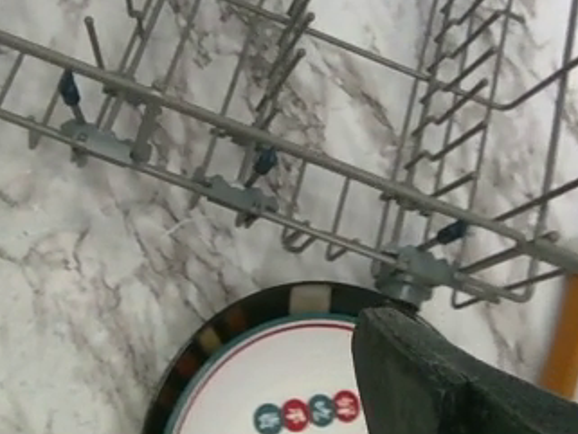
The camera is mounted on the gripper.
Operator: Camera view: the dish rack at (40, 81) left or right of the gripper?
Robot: left
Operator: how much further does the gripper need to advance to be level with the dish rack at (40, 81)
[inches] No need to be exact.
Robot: 11
